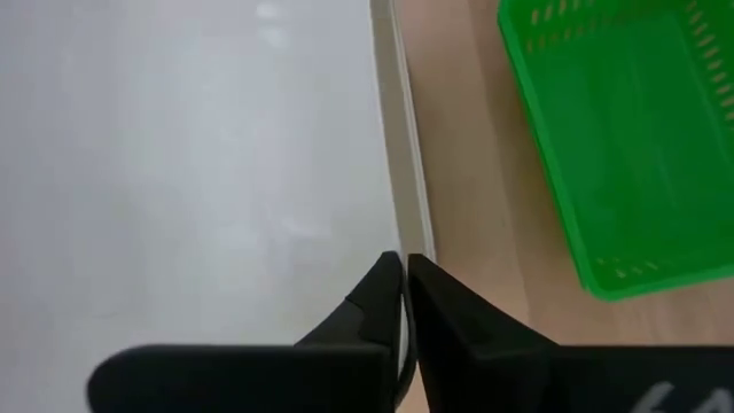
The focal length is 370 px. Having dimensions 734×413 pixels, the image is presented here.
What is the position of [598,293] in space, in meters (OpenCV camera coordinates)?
(0.104, 0.038, 0.168)

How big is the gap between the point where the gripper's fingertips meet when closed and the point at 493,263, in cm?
14.7

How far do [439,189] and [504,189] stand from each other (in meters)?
0.041

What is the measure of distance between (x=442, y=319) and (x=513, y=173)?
0.626ft

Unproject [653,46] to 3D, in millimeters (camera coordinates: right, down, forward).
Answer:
(168, -98, 218)

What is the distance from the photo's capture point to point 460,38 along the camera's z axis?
25.3cm

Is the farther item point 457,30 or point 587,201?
point 457,30

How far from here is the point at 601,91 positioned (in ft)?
0.737

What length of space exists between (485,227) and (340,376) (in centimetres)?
22.0

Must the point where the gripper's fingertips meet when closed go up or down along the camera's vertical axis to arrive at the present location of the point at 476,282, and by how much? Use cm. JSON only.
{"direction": "down", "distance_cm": 2.8}

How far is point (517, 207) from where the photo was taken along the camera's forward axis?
0.775 feet

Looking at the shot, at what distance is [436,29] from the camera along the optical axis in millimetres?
257

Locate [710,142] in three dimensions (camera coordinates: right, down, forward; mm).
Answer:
(194, -39, 209)

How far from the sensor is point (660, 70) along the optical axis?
0.217m

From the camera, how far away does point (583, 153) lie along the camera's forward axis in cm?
22.6

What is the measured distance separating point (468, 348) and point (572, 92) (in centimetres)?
22.4

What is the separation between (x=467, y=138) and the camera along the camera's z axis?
9.72 inches

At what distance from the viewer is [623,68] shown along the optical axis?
0.222 meters

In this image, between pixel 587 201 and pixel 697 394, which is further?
pixel 587 201

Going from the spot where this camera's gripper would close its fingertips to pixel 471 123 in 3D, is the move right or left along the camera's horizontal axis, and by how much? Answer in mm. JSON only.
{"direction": "right", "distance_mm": 58}

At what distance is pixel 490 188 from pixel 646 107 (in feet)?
0.331

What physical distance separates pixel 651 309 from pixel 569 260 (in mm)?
51

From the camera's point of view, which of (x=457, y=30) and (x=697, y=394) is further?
(x=457, y=30)

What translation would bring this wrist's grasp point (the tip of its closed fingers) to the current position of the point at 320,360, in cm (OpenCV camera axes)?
(-1.5, -0.5, -7.5)

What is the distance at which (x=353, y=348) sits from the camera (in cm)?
3.6
